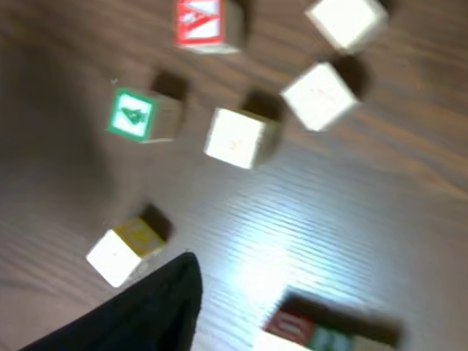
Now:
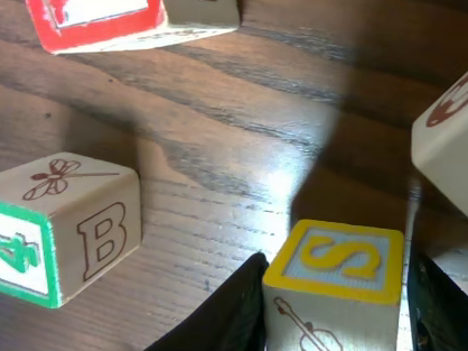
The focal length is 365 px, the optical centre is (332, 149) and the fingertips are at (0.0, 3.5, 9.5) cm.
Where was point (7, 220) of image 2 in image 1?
[138, 102]
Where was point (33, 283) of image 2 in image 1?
[137, 130]
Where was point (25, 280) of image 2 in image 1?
[134, 129]
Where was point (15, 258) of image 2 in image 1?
[134, 118]
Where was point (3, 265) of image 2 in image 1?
[126, 122]
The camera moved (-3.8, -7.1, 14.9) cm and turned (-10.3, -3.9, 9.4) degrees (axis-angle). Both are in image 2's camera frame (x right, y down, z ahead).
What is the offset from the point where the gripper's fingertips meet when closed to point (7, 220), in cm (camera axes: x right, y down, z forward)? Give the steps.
Match in image 1: (138, 102)
Lens distortion: small
Corrected for the turn = (138, 102) rotated by (10.3, 3.9, -9.4) degrees = (153, 67)
Disparity in y = 67 - 220 = -153 px
Pixels from centre = 67 - 149 = -82 px
Depth = (focal length * move down - pixels from centre * move ahead) / disparity = (365 * (-7.1) - (-82) * 14.9) / (-153) = (-2591.5 - (-1221.8)) / (-153) = -1369.7 / (-153) = 9.0 cm
Right of the camera = (x - centre x) * depth / focal length = (7 - 332) * 9.0 / 365 = -8.0 cm
Down from the camera = (y - centre y) * depth / focal length = (220 - 149) * 9.0 / 365 = 1.8 cm
Offset = (right, down, depth) - fingertips = (-8.0, 1.8, 9.0) - (0.0, 3.5, 9.5) = (-8.0, -1.7, -0.5) cm
If I closed now, would that point be between the fingertips? no
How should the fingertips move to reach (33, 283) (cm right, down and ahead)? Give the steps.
Match in image 1: (137, 130)
Lens distortion: small
Corrected for the turn = (137, 130) rotated by (10.3, 3.9, -9.4) degrees = (159, 95)
Disparity in y = 95 - 283 = -188 px
Pixels from centre = 95 - 149 = -54 px
Depth = (focal length * move down - pixels from centre * move ahead) / disparity = (365 * (-7.1) - (-54) * 14.9) / (-188) = (-2591.5 - (-804.6)) / (-188) = -1786.9 / (-188) = 9.5 cm
Right of the camera = (x - centre x) * depth / focal length = (33 - 332) * 9.5 / 365 = -7.8 cm
Down from the camera = (y - centre y) * depth / focal length = (283 - 149) * 9.5 / 365 = 3.5 cm
Offset = (right, down, depth) - fingertips = (-7.8, 3.5, 9.5) - (0.0, 3.5, 9.5) = (-7.8, 0.0, 0.0) cm
If I closed now, would that point be between the fingertips? no
